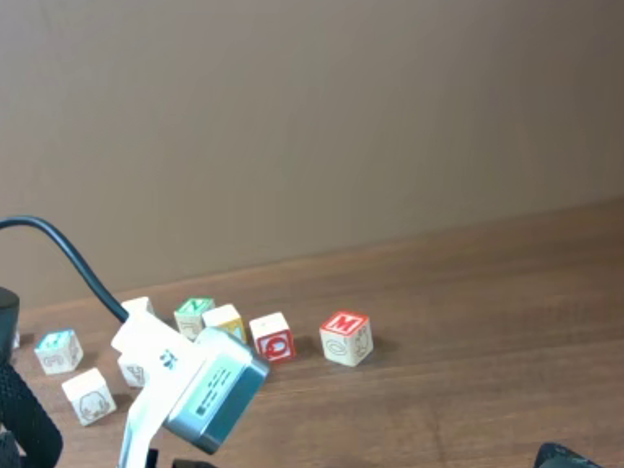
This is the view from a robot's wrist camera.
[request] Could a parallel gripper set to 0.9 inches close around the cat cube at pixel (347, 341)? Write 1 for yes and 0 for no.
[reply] 0
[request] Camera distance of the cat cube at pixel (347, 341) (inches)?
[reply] 16.5
